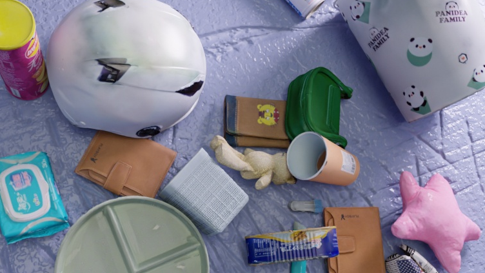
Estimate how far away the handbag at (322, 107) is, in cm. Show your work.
Endpoints: (323, 67), (324, 137)
Actual size ~ 12.0 cm
Apparent size = sqrt((324 - 323)**2 + (137 - 67)**2) = 70 px
Focal length ~ 590 px
Distance from the camera = focal length * actual size / apparent size = 590 * 12.0 / 70 = 101.1 cm
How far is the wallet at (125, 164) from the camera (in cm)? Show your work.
Endpoints: (88, 145), (162, 182)
Actual size ~ 13.2 cm
Apparent size = sqrt((162 - 88)**2 + (182 - 145)**2) = 83 px
Distance from the camera = focal length * actual size / apparent size = 590 * 13.2 / 83 = 93.8 cm
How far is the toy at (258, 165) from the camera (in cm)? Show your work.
Endpoints: (215, 157), (294, 178)
Actual size ~ 13.4 cm
Apparent size = sqrt((294 - 215)**2 + (178 - 157)**2) = 82 px
Distance from the camera = focal length * actual size / apparent size = 590 * 13.4 / 82 = 96.4 cm
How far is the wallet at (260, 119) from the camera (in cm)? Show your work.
Endpoints: (223, 121), (285, 121)
Actual size ~ 10.6 cm
Apparent size = 285 - 223 = 62 px
Distance from the camera = focal length * actual size / apparent size = 590 * 10.6 / 62 = 100.9 cm
